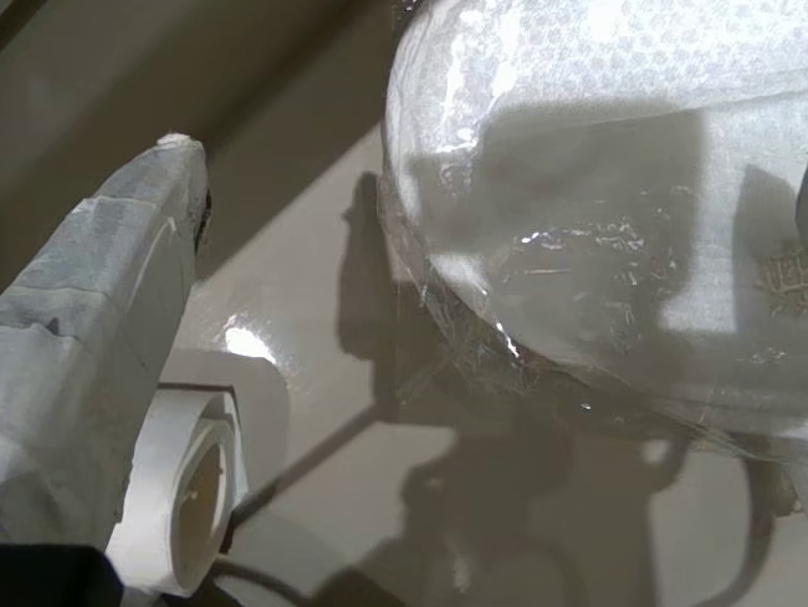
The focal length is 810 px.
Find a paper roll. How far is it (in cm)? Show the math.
Pixel: (185, 483)
Opposite edges: (156, 591), (211, 391)
Span in the image = √((211 - 156)² + (591 - 391)²) = 207 px
Actual span ≈ 6.8 cm
Depth = focal length × actual span / span in the image = 810 × 6.8 / 207 = 26.6 cm
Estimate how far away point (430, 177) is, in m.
0.194
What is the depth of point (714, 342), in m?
0.188
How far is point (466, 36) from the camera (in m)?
0.187
